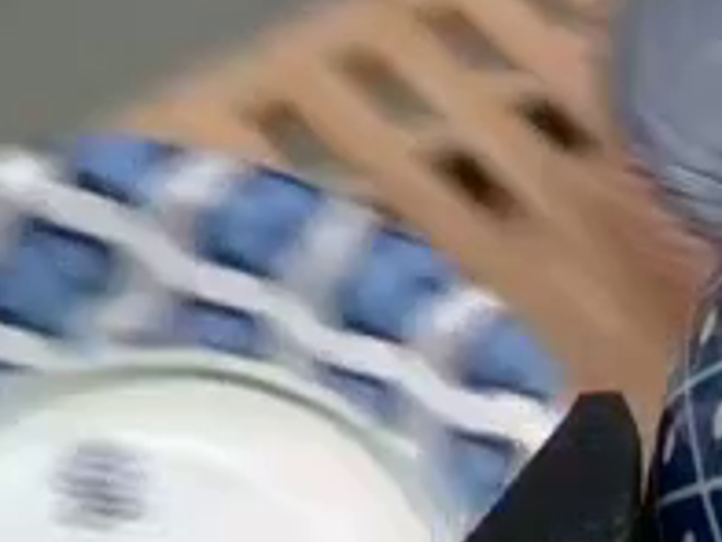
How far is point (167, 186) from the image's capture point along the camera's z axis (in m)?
0.22

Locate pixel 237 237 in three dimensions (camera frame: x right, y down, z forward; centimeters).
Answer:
(-2.1, -0.6, 22.0)

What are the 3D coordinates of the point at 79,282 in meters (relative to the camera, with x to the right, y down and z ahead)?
(-0.050, 0.002, 0.229)

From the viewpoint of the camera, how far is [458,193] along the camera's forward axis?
292mm

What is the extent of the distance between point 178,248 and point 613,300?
0.11 meters

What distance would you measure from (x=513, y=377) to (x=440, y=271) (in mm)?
24

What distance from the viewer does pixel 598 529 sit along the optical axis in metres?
0.07

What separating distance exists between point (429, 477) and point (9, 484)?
0.260 ft

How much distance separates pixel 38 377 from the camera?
0.24m

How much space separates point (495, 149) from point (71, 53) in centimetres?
134.1

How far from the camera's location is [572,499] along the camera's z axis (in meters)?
0.08

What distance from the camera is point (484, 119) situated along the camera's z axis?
0.30 meters

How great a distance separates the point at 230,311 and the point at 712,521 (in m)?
0.16

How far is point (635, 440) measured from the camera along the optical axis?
92 millimetres

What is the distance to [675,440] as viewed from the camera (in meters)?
0.09

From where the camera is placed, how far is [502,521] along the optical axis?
78mm

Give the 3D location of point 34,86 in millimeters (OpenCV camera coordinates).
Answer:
(-388, -226, 1532)
